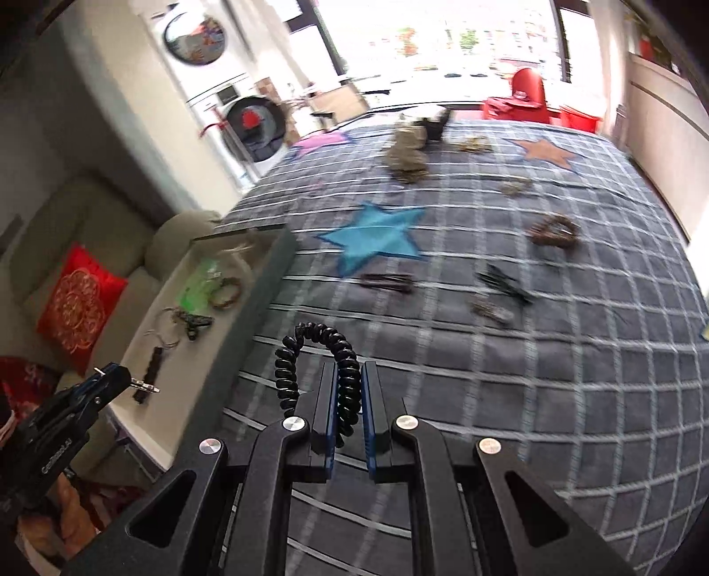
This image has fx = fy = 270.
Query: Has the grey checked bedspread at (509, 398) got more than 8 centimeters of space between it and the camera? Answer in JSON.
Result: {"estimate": true}
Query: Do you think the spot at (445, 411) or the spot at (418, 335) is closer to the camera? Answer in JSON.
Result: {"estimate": "spot at (445, 411)"}
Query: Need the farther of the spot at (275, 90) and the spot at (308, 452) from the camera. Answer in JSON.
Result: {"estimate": "spot at (275, 90)"}
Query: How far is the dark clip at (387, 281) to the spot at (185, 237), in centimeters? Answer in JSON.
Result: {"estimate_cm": 62.9}
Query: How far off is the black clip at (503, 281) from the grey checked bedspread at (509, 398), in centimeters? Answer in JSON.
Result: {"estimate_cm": 10.2}
